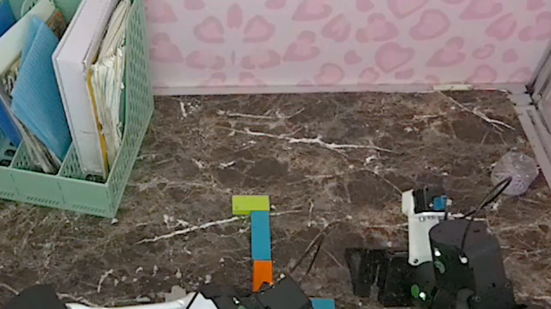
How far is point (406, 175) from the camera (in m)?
1.109
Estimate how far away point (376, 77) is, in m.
1.265
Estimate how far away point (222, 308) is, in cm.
63.3
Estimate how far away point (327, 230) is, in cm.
104.0
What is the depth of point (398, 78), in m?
1.265
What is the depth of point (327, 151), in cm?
114.7
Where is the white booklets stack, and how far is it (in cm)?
(88, 54), 90.7 cm
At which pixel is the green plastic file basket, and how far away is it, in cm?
(28, 87), 92.5 cm
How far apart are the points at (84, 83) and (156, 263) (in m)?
0.304
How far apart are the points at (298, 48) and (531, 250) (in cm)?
52.4
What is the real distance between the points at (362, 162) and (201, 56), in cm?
35.9
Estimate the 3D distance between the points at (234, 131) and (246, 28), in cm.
19.0
